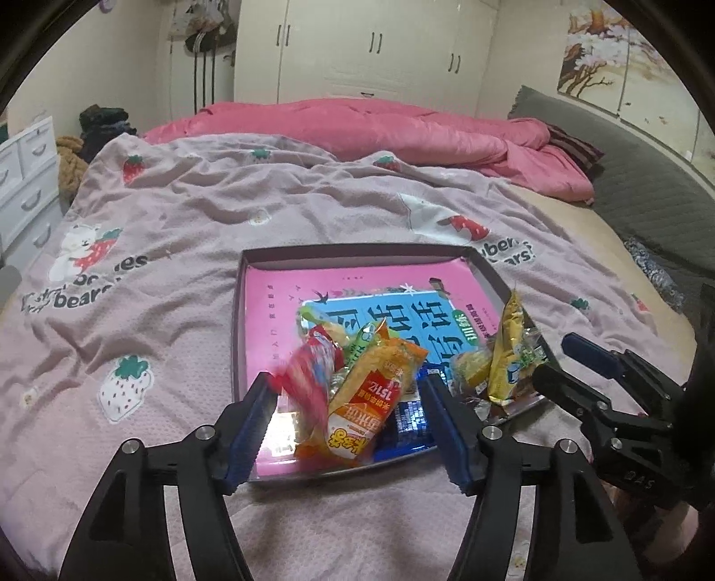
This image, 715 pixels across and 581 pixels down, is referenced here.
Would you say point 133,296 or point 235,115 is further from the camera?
point 235,115

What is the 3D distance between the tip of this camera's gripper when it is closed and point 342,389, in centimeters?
2.9

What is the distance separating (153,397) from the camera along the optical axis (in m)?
0.176

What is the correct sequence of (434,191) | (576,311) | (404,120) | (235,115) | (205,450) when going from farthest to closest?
(404,120) → (235,115) → (434,191) → (576,311) → (205,450)

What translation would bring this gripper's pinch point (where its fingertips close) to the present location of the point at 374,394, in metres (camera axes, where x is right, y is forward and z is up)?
(0.014, 0.028, -0.018)

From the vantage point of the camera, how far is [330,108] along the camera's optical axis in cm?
67.9

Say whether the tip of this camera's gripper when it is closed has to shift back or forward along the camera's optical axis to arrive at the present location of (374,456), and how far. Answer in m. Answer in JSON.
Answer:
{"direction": "forward", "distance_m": 0.034}

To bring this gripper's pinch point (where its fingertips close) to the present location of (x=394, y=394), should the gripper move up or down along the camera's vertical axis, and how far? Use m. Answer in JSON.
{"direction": "down", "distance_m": 0.020}

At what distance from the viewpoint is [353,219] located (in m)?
0.388

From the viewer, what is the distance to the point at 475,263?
350 millimetres

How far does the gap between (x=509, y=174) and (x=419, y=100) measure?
6.446ft

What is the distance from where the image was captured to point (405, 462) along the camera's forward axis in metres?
0.178

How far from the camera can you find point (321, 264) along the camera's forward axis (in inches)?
12.37

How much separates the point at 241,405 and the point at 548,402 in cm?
29.0

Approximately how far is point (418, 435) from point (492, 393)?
0.074 metres

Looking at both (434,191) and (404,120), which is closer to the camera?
(434,191)

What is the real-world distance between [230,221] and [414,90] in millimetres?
2638

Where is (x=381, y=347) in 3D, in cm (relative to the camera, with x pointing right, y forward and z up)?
(1.8, 16.8, -2.6)

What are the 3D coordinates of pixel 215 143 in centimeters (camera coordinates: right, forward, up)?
(-27.9, 44.1, 33.1)

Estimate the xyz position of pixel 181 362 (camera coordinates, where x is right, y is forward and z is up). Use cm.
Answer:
(-15.0, 20.6, -5.0)

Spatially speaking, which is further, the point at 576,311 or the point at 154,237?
the point at 576,311

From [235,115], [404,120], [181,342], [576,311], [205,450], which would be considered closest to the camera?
[205,450]

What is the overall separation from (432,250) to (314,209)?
0.175m

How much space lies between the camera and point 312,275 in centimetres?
30.3

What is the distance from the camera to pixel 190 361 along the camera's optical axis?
0.682ft

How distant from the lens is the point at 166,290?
240mm

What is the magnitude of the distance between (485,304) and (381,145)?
496mm
